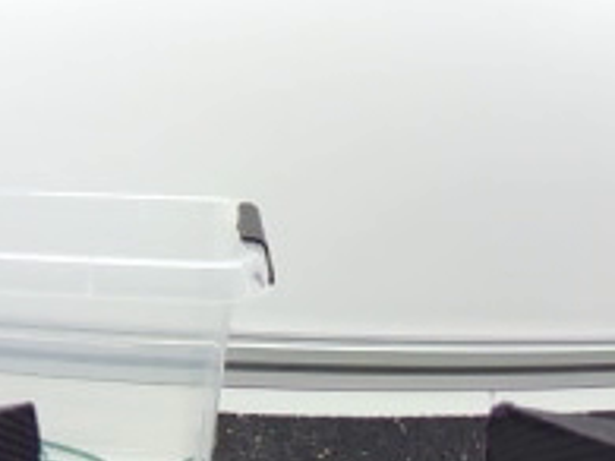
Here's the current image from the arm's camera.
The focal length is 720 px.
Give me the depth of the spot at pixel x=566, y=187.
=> 647 millimeters
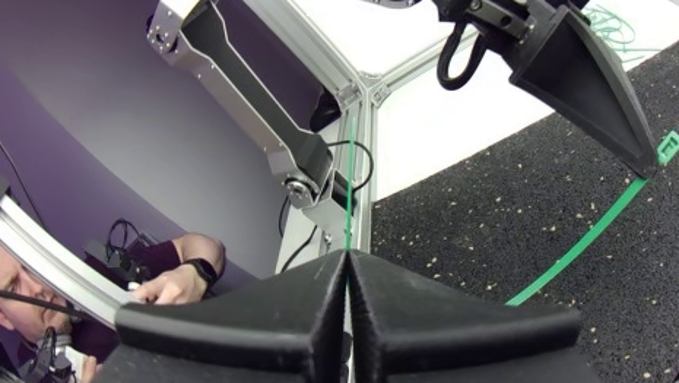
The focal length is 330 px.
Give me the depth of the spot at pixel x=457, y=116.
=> 541 millimeters
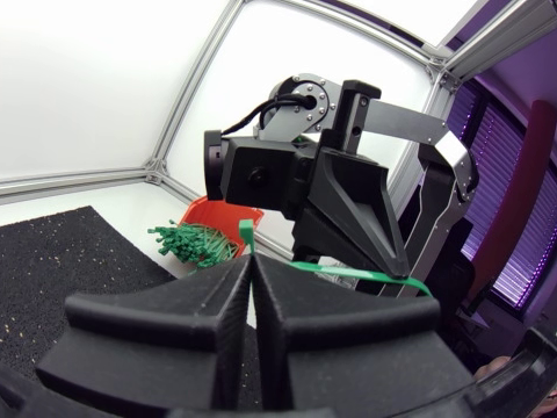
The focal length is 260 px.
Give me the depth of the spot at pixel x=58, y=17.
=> 252 millimeters
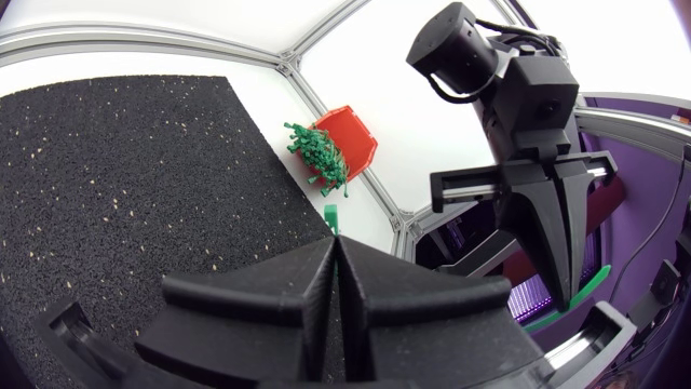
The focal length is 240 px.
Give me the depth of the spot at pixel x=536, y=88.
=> 91 millimeters
